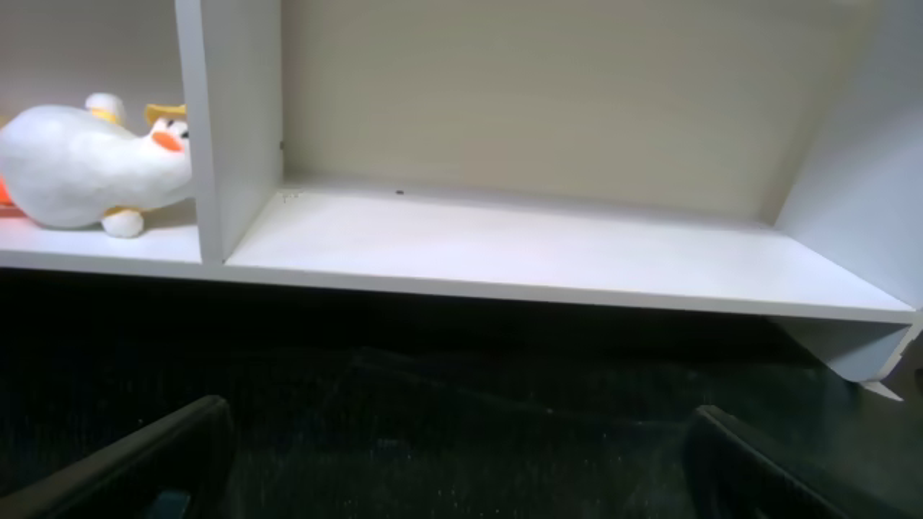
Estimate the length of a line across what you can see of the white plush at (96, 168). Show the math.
Real size ≈ 8.3 cm
Endpoints: (96, 94), (96, 222)
Size in pixels = 222 - 94 = 128 px
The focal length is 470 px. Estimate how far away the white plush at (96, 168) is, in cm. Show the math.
Distance = focal length · real size / size in pixels = 470 · 8.3 / 128 = 30.5 cm
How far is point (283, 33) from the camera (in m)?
0.413
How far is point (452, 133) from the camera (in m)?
0.469
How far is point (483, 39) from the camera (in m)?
0.431
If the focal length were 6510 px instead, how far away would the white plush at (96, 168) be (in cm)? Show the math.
Distance = focal length · real size / size in pixels = 6510 · 8.3 / 128 = 422.1 cm
